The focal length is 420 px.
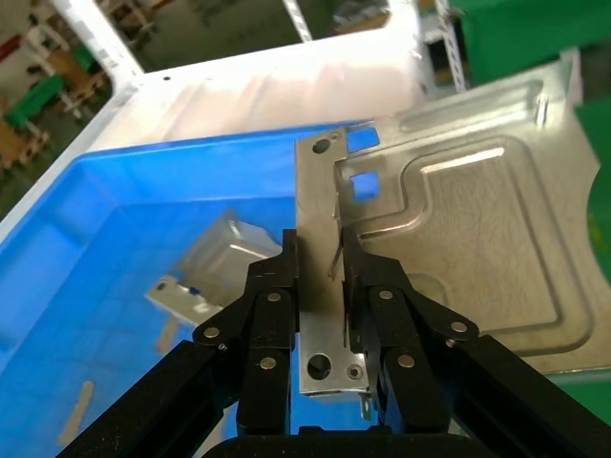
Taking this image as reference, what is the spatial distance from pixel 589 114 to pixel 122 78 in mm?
800

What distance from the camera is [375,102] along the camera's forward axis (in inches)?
19.12

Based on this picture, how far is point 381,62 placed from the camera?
53.3 centimetres

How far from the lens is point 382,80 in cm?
50.7

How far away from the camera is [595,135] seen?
0.66 metres

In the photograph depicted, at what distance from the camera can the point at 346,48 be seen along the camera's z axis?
577mm

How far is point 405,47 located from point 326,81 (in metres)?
0.11

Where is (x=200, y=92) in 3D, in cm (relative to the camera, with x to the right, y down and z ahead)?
(-16.6, -21.5, 64.9)

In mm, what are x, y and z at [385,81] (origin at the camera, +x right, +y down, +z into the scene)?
(95, -177, 504)

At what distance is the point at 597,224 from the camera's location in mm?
555

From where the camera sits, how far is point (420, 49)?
0.56 m

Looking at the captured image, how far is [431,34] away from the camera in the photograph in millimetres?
1432

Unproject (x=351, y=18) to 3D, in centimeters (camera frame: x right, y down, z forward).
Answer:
(19.3, -88.2, 175.1)

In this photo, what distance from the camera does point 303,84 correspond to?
56.2 cm
